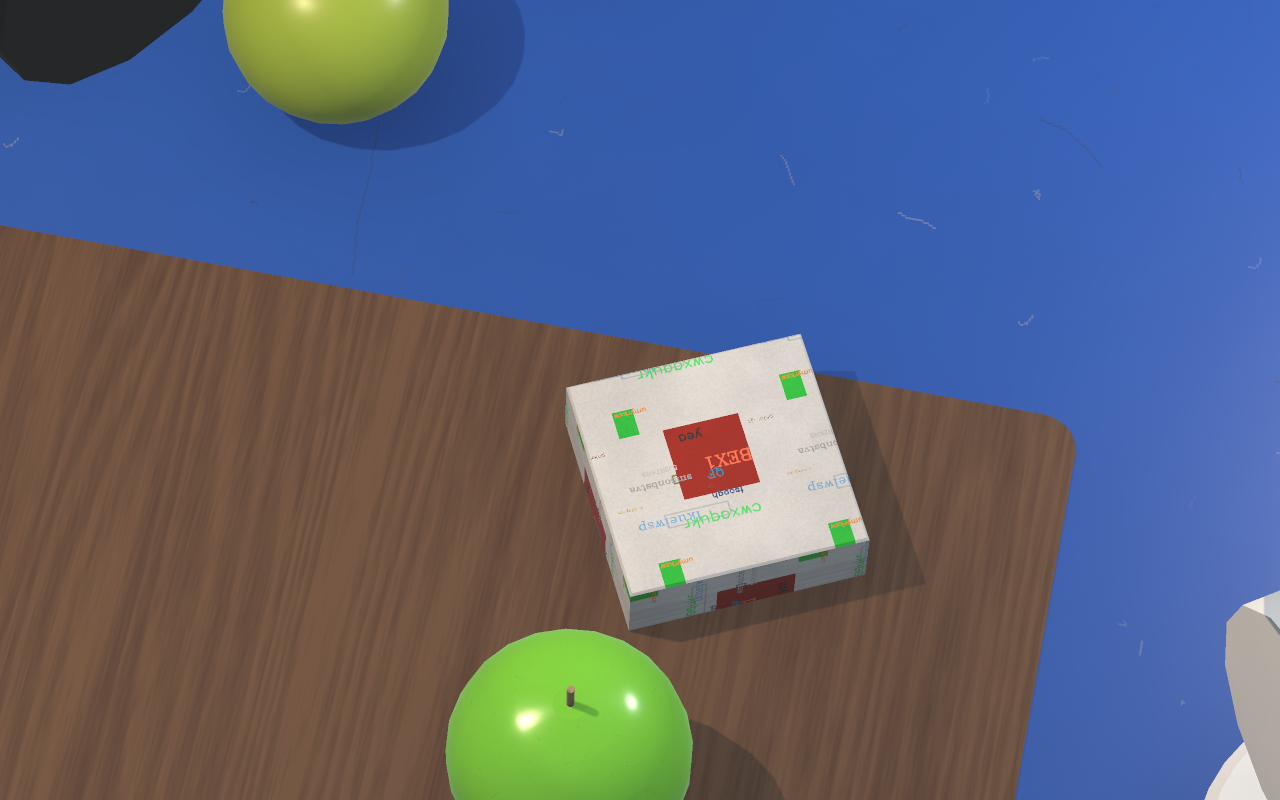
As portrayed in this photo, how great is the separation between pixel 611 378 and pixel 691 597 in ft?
0.265

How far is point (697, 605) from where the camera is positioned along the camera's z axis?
169.6 cm

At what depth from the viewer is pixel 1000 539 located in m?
1.719

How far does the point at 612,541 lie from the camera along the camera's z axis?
168.8 centimetres

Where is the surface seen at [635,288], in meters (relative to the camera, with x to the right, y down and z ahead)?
(-0.002, -0.038, 1.763)

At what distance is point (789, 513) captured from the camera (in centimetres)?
169.2

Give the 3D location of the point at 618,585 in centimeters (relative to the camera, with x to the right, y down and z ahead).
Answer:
(-0.7, 6.1, 169.8)

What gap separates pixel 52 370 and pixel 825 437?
0.264 m

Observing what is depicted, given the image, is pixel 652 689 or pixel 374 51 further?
pixel 374 51

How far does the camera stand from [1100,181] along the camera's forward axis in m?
1.788

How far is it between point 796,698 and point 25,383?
283mm

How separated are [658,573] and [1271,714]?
245 mm

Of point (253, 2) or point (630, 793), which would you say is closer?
point (630, 793)

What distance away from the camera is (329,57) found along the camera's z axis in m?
1.738

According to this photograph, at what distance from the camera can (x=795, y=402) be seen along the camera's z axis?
171.2 centimetres

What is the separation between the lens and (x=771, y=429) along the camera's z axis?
170.7cm
